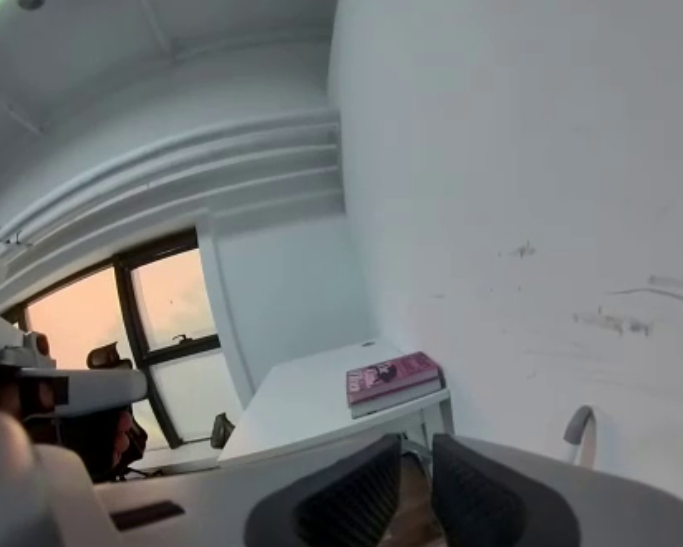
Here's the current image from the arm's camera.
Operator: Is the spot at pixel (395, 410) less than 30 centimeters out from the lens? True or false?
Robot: False.
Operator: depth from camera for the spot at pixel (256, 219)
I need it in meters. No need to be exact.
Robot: 1.85 meters.
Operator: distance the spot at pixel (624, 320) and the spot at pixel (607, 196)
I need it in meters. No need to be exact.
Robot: 0.12 meters.
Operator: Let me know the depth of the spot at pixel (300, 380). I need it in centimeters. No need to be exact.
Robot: 98 centimeters.
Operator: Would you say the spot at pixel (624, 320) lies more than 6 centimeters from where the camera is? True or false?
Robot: True.
